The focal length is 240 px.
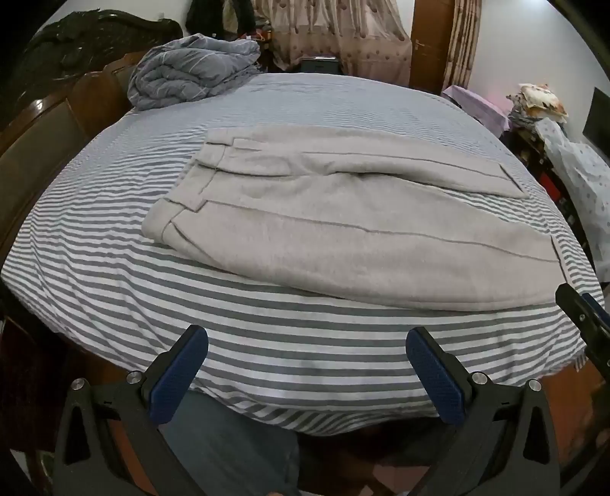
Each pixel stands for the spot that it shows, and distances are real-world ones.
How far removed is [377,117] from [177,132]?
23.13 inches

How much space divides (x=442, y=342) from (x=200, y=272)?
0.970 feet

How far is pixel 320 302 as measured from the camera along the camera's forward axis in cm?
24.5

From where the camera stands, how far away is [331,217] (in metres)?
0.31

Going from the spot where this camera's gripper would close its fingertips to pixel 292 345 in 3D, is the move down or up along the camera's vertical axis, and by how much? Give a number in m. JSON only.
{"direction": "down", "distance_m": 0.054}

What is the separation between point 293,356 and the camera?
21.3 cm

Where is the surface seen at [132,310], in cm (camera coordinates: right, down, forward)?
(-20.9, 6.7, 22.2)

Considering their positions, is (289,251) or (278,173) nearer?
(289,251)

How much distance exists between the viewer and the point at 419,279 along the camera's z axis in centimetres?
25.5

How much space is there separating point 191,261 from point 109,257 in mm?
154

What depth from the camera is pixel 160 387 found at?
6.2cm

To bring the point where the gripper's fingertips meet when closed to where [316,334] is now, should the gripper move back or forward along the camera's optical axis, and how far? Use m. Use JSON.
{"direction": "forward", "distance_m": 0.095}

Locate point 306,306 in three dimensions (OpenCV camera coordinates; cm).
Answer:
(0.2, 5.3, 24.2)

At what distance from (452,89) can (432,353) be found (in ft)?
10.63

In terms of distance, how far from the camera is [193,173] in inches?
12.93

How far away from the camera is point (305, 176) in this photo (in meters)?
0.36

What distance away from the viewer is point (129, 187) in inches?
14.23

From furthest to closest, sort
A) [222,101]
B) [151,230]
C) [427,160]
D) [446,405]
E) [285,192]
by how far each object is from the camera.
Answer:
[222,101], [427,160], [285,192], [151,230], [446,405]

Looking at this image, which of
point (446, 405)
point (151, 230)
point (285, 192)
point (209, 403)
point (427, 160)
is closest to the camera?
point (446, 405)

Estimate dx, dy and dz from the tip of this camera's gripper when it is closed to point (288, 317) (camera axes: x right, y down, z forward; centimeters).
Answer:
(-1.7, 2.8, 10.4)

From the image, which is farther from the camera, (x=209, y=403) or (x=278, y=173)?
(x=278, y=173)

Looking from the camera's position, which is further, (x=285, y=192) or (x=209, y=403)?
(x=285, y=192)

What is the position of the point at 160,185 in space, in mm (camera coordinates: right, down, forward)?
(-266, -130, 359)

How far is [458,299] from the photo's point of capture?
24.1 centimetres

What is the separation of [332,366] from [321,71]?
130.42 inches

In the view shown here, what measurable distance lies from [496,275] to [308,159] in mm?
355

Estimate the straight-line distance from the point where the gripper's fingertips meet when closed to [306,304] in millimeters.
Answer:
113
